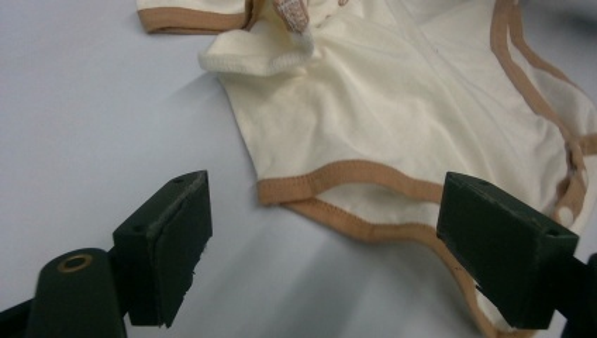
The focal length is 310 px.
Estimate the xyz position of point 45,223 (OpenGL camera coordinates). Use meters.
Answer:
(-0.101, -0.022, -0.121)

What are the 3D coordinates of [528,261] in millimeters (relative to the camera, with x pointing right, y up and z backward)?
(50, -20, -66)

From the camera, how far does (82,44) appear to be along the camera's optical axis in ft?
0.572

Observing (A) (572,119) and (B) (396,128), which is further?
(A) (572,119)

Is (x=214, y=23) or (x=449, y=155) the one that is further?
(x=214, y=23)

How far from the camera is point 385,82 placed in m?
0.178

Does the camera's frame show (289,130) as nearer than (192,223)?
No

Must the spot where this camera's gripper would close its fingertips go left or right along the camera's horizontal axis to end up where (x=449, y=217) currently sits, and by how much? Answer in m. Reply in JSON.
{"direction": "right", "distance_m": 0.035}

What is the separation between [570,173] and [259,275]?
0.606 ft

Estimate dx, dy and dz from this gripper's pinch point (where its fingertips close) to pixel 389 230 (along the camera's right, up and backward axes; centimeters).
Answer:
(2.8, -1.8, -1.4)

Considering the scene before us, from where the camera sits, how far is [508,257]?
0.233 feet

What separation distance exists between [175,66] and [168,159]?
6.4cm

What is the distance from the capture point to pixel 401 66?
0.178 meters

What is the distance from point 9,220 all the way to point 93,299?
4.14 inches

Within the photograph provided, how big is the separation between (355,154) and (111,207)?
11.1cm

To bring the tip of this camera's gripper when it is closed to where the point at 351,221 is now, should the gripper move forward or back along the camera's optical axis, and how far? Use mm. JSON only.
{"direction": "forward", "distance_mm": 20}

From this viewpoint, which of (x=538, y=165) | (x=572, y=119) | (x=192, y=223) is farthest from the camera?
(x=572, y=119)

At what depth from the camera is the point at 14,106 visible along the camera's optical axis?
147 millimetres

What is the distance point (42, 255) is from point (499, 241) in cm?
15.2

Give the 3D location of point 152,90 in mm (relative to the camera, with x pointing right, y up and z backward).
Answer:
(-78, 42, -164)

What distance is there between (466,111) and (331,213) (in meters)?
0.114

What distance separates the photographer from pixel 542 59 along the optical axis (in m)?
0.232

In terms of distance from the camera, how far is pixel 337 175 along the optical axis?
135 millimetres

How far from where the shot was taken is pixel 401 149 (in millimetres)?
164

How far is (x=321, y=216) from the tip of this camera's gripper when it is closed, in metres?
0.026

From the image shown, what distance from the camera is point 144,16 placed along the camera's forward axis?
183 millimetres

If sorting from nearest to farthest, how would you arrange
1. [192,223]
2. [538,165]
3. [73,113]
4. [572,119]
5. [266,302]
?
[192,223] < [266,302] < [73,113] < [538,165] < [572,119]
